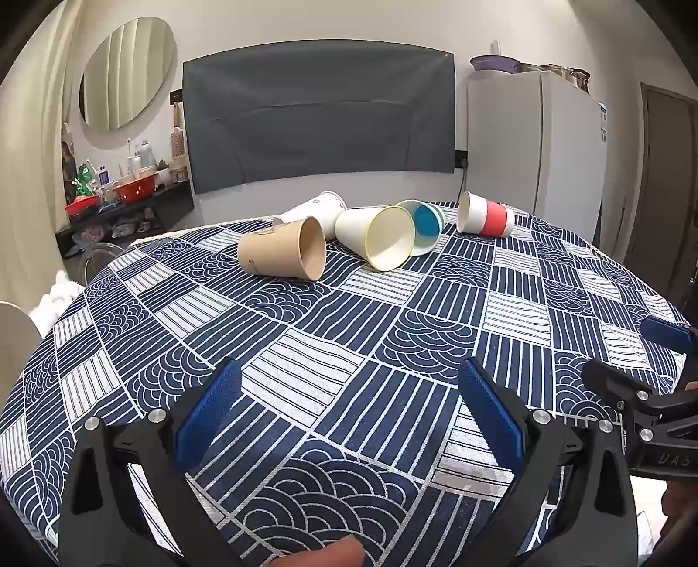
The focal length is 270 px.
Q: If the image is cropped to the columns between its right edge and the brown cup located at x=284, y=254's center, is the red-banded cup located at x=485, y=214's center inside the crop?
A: yes
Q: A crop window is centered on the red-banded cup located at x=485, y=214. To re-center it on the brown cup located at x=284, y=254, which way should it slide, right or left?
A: left
